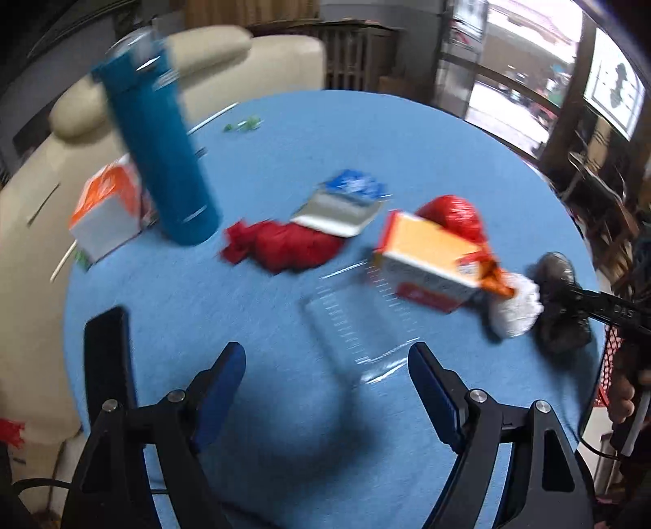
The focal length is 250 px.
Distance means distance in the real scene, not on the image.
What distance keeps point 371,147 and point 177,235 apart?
0.985 feet

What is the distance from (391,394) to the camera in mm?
163

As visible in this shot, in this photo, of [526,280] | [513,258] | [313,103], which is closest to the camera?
[526,280]

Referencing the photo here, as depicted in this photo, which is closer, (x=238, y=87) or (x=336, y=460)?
(x=336, y=460)

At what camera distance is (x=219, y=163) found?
1.071ft

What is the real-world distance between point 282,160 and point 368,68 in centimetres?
180.5

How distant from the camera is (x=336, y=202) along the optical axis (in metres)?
0.197

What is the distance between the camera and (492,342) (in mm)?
180

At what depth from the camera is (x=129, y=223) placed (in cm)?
24.0

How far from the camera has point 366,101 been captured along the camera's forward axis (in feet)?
1.584

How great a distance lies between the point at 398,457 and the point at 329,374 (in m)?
0.081

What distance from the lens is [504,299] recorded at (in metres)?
0.167

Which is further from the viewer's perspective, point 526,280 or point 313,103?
point 313,103

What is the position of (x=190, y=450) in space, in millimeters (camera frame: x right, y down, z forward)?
(-36, 46, 48)

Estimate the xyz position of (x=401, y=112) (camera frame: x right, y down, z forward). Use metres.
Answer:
(0.172, -0.373, 0.451)

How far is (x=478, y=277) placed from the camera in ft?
0.552

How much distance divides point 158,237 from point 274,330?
0.191 meters

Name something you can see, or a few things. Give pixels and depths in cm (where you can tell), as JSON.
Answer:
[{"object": "clear plastic container", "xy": [358, 322]}, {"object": "red bag", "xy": [452, 216], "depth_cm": 18.4}, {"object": "white crumpled paper", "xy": [515, 309], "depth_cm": 16.1}, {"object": "black phone", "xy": [108, 354]}, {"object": "red wad", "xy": [285, 246], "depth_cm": 20.2}, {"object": "tall teal bottle", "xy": [159, 163], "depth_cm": 16.7}]
